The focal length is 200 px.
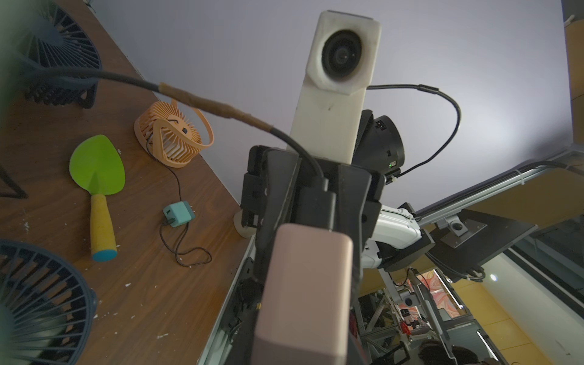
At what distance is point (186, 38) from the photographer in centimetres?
53.6

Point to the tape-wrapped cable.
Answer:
(214, 106)

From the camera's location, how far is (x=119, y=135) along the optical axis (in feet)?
1.307

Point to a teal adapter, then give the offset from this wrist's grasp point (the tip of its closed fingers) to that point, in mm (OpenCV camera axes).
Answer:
(177,215), offset (-225, -14, 308)

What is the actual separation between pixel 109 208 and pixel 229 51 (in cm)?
45.3

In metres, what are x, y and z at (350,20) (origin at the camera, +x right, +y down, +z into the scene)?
(0.033, -0.092, 0.115)

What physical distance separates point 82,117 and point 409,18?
71.0 centimetres

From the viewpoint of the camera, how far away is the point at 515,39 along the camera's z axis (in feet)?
1.614

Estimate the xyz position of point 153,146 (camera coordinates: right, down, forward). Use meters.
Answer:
(-0.287, -0.096, 0.424)

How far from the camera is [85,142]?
33.0cm

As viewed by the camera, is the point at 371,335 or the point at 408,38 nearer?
the point at 408,38

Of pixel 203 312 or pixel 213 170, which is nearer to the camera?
pixel 203 312

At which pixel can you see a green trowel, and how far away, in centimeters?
(96, 164), 33.3 centimeters

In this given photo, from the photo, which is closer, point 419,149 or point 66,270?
point 66,270

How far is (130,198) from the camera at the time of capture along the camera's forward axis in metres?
0.364

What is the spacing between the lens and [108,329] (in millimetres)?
259

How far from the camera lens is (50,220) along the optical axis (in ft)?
0.861

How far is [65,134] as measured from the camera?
320mm

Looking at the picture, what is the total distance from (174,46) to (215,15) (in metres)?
0.136

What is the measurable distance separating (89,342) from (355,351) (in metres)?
0.331
